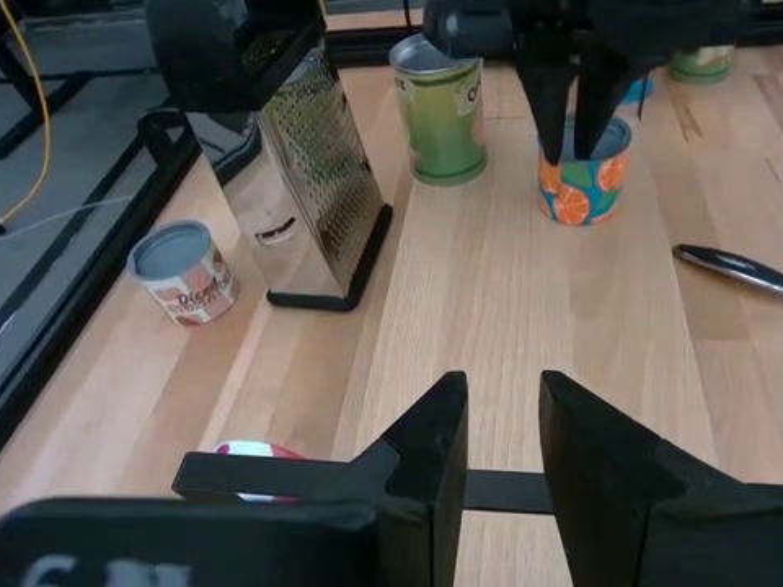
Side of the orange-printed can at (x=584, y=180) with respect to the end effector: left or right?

right

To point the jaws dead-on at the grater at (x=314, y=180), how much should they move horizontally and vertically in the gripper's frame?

left by 0.107 metres; up by 0.008 metres

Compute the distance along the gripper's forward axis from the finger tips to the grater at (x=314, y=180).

0.276 metres

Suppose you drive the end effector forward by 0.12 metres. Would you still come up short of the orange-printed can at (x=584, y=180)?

yes

